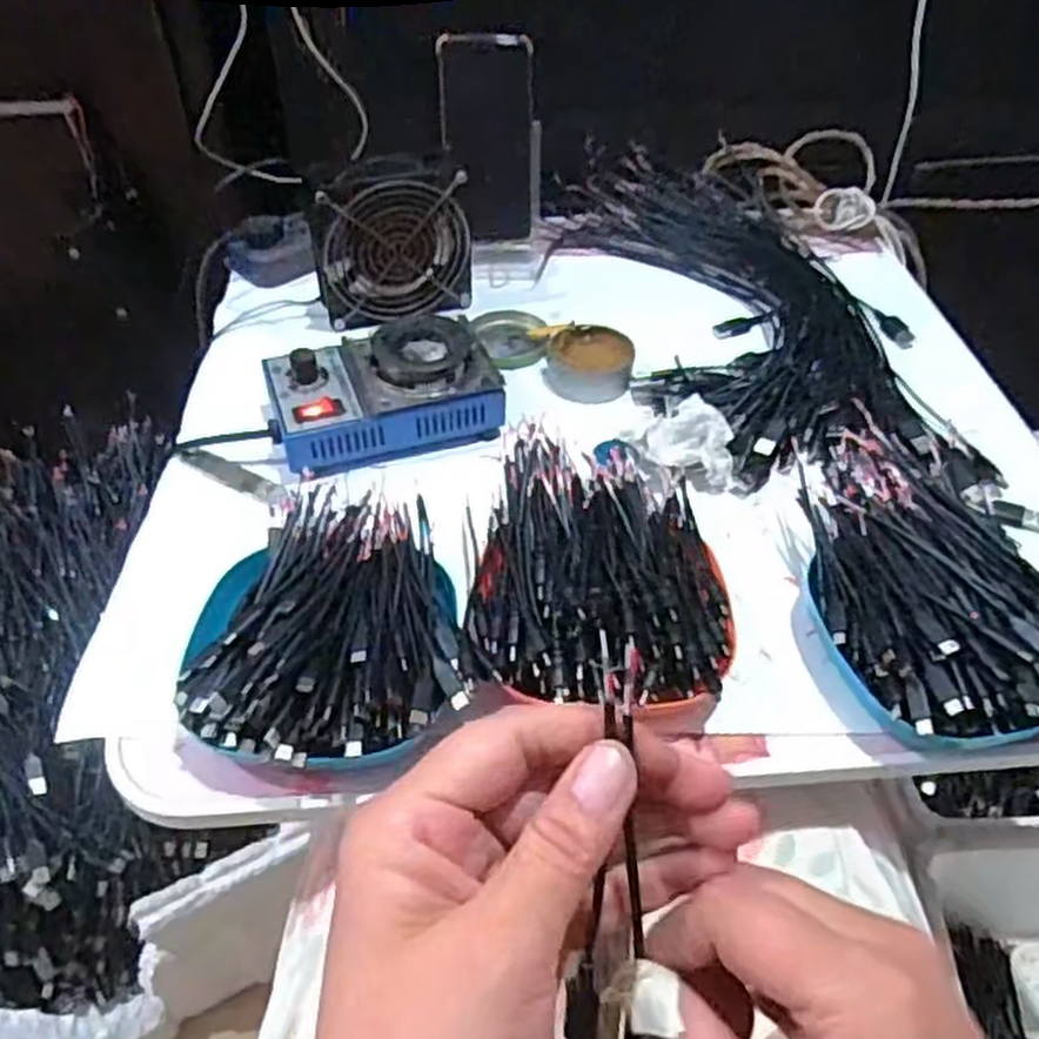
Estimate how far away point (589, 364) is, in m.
0.665
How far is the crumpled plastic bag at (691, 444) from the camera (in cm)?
60.4
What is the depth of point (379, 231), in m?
0.678
